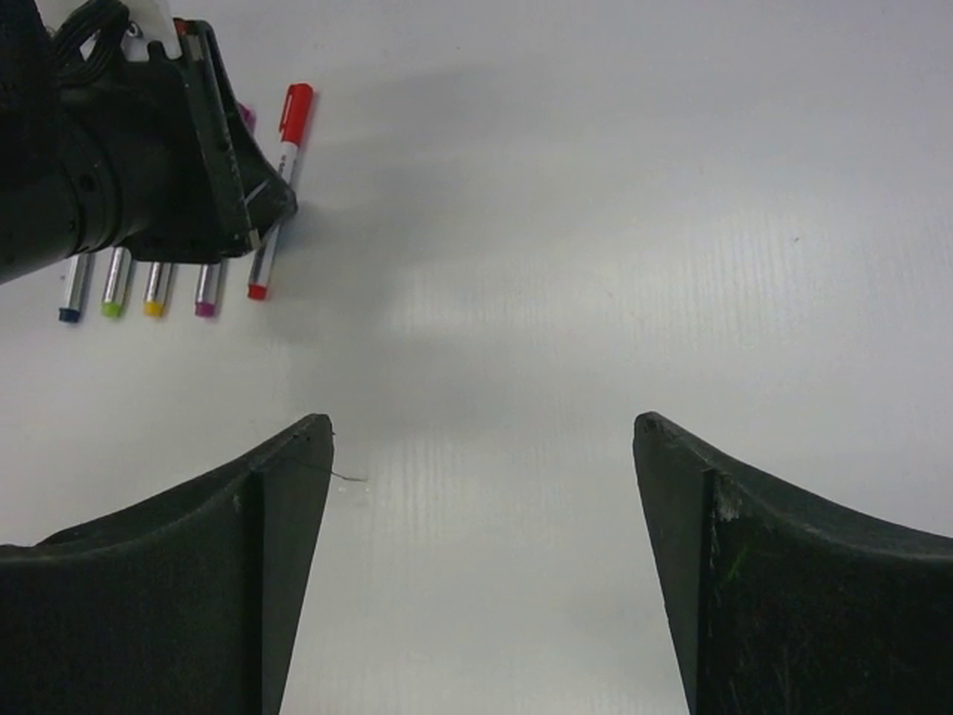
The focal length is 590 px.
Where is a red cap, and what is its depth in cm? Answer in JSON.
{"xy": [300, 96], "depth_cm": 36.0}
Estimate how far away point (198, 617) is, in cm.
8.1
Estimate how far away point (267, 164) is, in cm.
29.1
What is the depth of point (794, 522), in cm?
7.9
